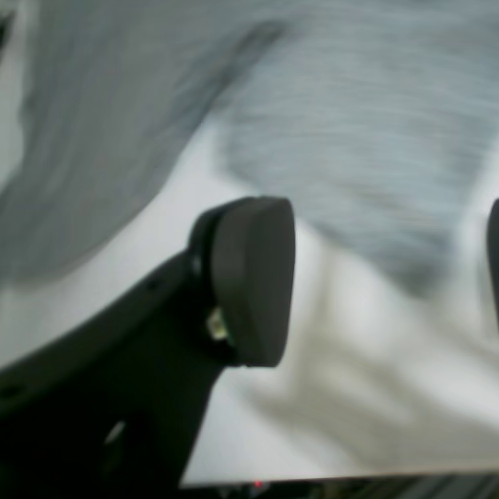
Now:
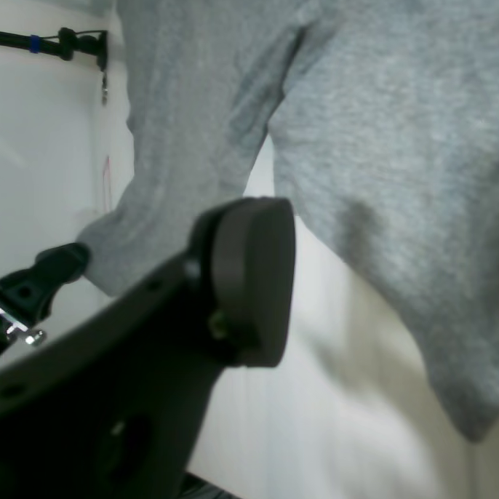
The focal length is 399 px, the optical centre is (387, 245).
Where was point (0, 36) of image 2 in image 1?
out of view
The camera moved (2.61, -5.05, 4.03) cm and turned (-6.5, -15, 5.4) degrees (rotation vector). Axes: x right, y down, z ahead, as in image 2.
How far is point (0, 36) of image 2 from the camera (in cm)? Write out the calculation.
In image 1: out of view, so can't triangulate
Depth by eye ≈ 67.4 cm
